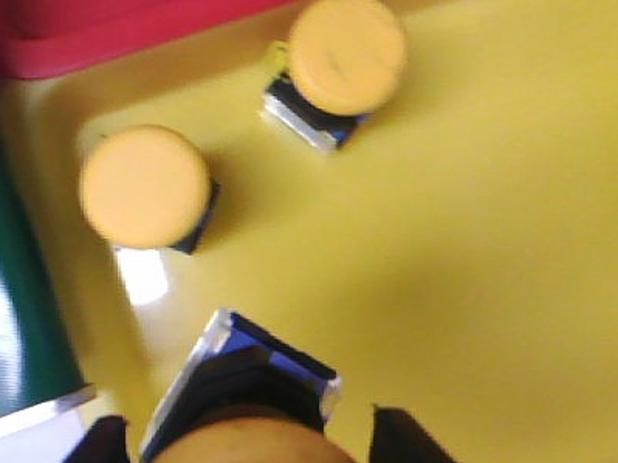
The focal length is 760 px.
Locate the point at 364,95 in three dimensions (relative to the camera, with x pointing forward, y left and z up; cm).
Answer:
(24.1, -1.7, 4.2)

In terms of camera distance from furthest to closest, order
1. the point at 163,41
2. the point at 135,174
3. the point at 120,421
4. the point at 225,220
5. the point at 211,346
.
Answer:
the point at 225,220, the point at 163,41, the point at 135,174, the point at 211,346, the point at 120,421

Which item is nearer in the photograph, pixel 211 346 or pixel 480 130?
pixel 211 346

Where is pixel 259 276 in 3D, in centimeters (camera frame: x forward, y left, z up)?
(30.5, 2.0, -1.8)

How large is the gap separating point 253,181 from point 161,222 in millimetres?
86

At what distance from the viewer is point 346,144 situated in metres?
0.31

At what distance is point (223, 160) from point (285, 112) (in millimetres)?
32

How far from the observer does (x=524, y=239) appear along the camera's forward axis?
1.052ft

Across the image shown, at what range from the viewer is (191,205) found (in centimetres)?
22.7

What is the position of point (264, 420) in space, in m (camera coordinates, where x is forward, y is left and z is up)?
(0.101, 0.006, -0.025)

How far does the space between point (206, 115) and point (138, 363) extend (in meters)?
0.10

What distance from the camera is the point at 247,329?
158 millimetres

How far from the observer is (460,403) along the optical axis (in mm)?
313

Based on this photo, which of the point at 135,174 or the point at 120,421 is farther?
the point at 135,174

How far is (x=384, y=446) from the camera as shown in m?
0.10

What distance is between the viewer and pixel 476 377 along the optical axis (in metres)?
0.31

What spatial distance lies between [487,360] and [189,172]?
15.6 centimetres

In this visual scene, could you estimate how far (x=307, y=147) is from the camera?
0.31m

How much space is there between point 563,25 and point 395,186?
0.317ft

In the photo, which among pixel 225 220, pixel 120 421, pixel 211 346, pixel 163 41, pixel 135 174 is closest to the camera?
pixel 120 421

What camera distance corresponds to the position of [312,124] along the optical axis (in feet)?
0.94

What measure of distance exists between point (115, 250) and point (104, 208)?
2.92 inches

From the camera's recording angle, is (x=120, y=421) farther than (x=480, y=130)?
No
